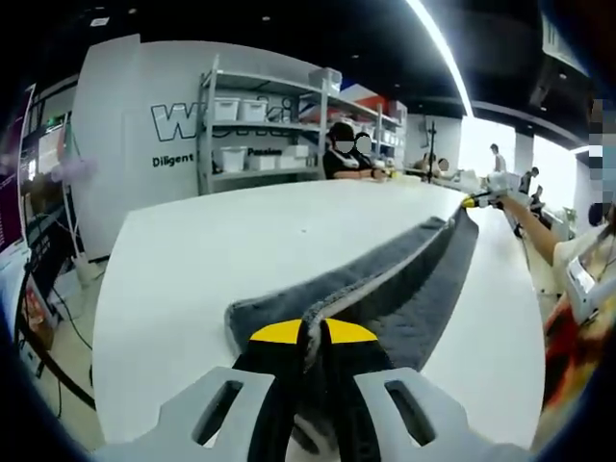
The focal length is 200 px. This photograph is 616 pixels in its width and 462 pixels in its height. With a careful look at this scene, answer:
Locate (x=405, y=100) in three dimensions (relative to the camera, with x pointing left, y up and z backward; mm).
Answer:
(-2480, 3431, -4180)

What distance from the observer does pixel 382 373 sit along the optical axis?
6.8cm

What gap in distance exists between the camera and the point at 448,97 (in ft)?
10.979

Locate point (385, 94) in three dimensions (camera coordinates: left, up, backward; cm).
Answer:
(-185.3, 341.1, -407.0)

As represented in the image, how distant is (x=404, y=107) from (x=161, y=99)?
5.434m

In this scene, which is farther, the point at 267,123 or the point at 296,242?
the point at 267,123

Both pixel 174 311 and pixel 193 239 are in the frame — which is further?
pixel 193 239

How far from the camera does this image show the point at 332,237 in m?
0.480

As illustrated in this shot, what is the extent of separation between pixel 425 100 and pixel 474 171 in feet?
8.354

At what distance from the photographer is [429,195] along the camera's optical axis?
1133mm

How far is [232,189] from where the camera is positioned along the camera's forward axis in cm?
249.8

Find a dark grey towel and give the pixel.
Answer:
(409,279)

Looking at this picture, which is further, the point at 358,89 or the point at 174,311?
the point at 358,89

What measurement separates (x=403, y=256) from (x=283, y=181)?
282.2cm

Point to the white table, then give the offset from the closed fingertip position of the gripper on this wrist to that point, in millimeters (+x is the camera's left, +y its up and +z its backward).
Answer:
(192, 260), offset (227, -7, -220)

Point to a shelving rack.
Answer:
(260,125)

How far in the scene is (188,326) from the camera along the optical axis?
201 millimetres

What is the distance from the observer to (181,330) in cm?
19.2

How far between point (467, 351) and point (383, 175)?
4.689ft

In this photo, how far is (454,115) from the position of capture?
4.122 meters
